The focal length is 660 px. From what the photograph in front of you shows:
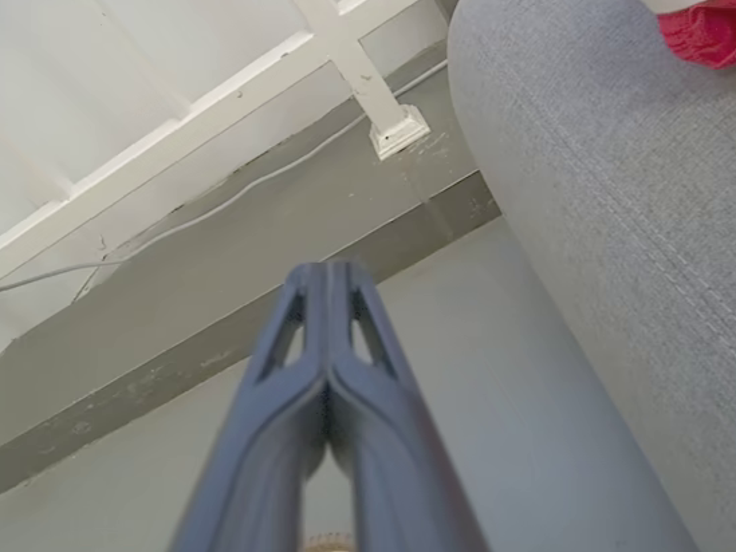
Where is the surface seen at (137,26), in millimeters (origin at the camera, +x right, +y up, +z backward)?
(-332, 361, -899)

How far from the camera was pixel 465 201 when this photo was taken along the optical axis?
737 millimetres

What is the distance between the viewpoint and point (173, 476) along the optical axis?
0.769m

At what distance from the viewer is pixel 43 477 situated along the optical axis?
35.08 inches

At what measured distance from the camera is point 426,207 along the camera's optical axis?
733 mm

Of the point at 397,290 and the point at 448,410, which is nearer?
the point at 448,410

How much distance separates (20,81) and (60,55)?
7.7cm

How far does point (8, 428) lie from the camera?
88.2 centimetres

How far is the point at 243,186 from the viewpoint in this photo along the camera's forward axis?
3.193ft

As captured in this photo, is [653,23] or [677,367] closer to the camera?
[677,367]

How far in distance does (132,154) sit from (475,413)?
50.1 centimetres

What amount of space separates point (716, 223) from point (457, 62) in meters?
0.258

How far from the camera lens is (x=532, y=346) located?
2.085 ft

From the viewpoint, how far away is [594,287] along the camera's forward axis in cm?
29.8

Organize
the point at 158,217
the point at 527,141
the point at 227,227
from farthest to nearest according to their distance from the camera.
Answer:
the point at 158,217
the point at 227,227
the point at 527,141

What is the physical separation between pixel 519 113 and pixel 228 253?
0.586 metres

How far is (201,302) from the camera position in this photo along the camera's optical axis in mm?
836

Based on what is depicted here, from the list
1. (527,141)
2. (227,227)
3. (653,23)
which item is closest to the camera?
(653,23)

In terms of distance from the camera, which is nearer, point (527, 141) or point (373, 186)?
point (527, 141)

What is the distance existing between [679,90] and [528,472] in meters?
0.379

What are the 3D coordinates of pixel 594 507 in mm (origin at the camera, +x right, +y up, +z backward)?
(170, -174, -522)

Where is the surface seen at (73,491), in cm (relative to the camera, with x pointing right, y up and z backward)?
(-38.5, -28.3, -84.1)

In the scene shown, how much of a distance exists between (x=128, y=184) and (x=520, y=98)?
1.899 ft
